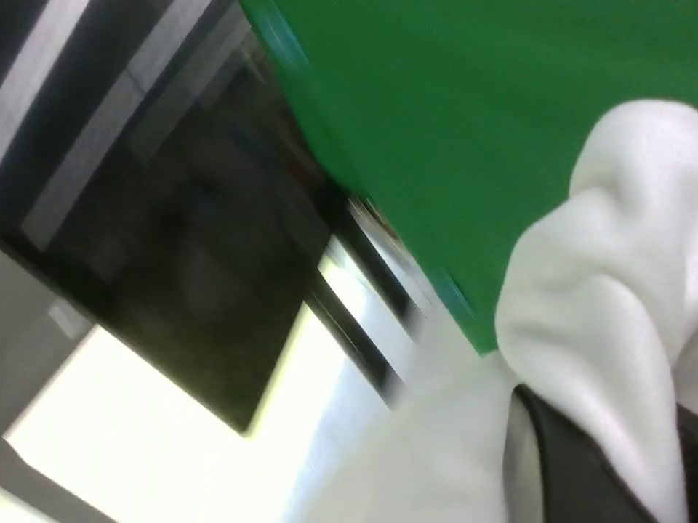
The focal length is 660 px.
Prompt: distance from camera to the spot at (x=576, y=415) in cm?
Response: Looks like 10.1 cm.

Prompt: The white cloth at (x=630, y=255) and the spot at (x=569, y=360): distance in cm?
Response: Somewhere around 2.0 cm.

